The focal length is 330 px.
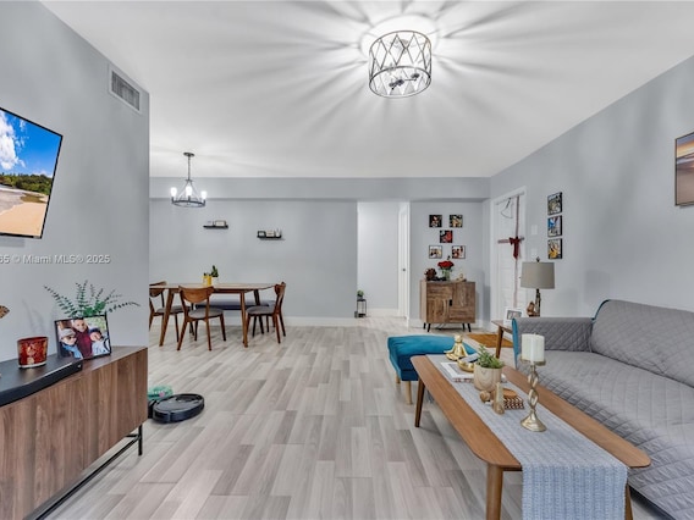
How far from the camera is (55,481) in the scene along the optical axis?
1450mm

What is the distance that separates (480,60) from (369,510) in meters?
2.79

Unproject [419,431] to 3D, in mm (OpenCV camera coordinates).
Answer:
(504, 1190, 2325)

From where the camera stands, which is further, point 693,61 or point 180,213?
point 180,213

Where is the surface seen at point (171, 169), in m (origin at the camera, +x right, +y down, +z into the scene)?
(-2.78, -1.45, 5.27)

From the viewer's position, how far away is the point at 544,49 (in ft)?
7.17

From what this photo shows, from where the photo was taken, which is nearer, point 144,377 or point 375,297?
point 144,377

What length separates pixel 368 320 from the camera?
6.69 m

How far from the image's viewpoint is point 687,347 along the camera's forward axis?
206 cm

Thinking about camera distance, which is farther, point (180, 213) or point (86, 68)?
point (180, 213)

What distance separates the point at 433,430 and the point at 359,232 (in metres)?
5.42

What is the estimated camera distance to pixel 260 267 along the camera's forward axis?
6.08 m

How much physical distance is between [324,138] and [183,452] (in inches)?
128

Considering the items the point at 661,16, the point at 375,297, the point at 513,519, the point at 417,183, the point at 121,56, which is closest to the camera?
the point at 513,519

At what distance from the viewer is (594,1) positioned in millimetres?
1802

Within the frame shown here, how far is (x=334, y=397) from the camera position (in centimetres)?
291

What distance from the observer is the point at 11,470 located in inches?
49.4

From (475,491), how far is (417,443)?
1.61 feet

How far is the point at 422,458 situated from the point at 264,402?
4.56 ft

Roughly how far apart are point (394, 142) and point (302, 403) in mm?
2989

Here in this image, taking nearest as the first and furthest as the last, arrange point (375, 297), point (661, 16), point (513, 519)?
point (513, 519)
point (661, 16)
point (375, 297)

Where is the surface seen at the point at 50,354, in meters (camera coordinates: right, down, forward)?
(-1.66, 0.53, 1.86)

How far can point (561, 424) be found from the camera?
1563 mm
